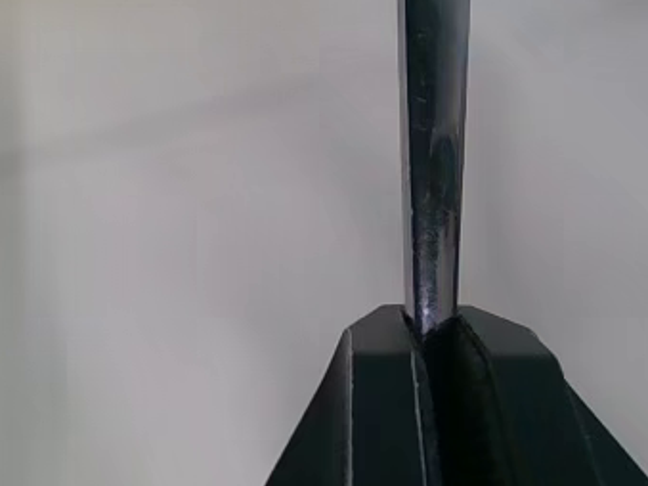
In three-dimensional space, how far apart are pixel (289, 463) and pixel (39, 477)? In centimeters, please. Around 13.4 centimeters
For this image, is the point seen at (436, 56) less than 10 centimeters away from the camera? Answer yes or no. Yes
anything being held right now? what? A narrow, shiny metal piece
How far do you reckon the point seen at (436, 56) is from pixel (174, 113)? In centimeters, please. Around 18.3 centimeters
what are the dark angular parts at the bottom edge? Gripper fingers
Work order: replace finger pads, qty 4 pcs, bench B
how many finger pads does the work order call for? 4 pcs
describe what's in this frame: A close-up of dark gripper fingers holding a narrow, shiny metal piece against a plain, blurry whitish background.
